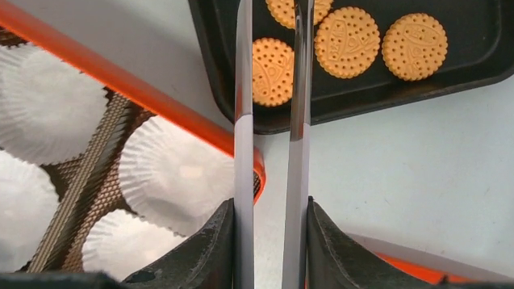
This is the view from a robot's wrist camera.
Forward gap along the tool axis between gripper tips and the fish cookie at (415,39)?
roughly 15.3 cm
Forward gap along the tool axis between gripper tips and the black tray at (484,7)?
roughly 18.1 cm
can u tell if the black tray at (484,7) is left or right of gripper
right
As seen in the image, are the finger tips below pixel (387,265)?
no
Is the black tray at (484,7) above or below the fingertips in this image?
above
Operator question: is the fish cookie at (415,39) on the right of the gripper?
yes
